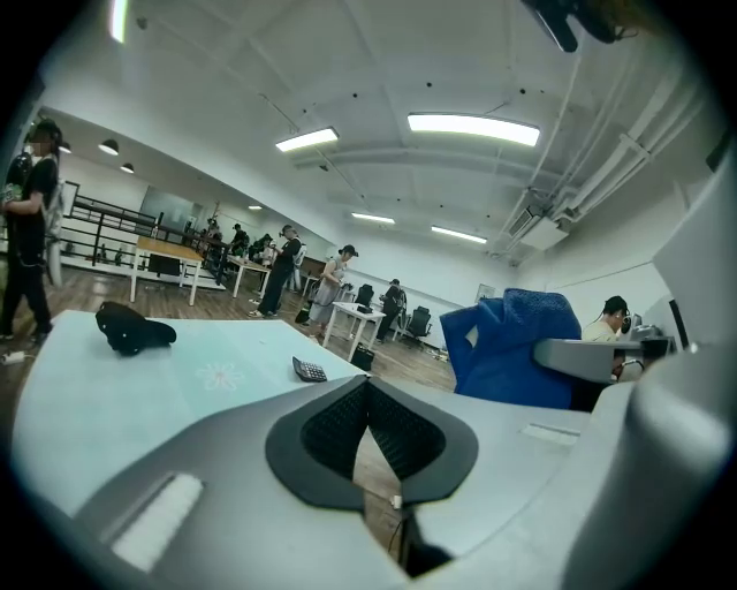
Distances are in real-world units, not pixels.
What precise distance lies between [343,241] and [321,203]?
155.4cm

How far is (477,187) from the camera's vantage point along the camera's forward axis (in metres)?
2.48

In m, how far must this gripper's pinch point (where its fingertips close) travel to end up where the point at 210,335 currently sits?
0.84

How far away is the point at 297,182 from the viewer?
148.60 inches

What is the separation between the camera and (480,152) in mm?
1799

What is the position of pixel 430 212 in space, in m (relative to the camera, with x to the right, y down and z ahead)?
(1.507, -1.900, 3.797)

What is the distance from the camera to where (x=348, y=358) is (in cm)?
239.0

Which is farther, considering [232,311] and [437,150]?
[232,311]

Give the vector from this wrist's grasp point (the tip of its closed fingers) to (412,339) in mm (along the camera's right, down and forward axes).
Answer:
(1305, 1299, 4671)

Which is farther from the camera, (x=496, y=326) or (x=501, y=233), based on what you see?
(x=501, y=233)

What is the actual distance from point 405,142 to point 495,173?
56.20 inches

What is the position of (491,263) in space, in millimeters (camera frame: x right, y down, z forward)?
(3417, -795, 4157)

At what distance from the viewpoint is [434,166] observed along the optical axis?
7.374 ft

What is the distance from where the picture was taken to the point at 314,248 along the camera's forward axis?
19.662 feet

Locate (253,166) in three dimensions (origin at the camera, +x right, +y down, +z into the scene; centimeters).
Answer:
(-229.8, -256.3, 270.9)

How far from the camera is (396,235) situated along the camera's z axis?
5181mm

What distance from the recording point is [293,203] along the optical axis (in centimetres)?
393.4

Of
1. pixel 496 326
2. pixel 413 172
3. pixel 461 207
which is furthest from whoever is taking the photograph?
pixel 461 207

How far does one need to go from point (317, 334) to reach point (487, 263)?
15.217ft

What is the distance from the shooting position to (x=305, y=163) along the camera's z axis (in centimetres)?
339.1

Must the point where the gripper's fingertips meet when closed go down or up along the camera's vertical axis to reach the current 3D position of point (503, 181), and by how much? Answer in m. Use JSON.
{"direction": "up", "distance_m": 1.681}

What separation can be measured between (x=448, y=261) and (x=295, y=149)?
471.9cm

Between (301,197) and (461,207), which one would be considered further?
(301,197)

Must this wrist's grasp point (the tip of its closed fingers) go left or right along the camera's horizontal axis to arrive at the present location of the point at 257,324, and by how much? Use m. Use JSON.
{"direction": "left", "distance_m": 0.641}

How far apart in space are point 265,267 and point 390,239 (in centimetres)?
363.7

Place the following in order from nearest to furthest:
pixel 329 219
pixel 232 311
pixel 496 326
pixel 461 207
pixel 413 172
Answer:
pixel 496 326 → pixel 232 311 → pixel 413 172 → pixel 461 207 → pixel 329 219

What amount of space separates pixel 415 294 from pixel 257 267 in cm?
408.4
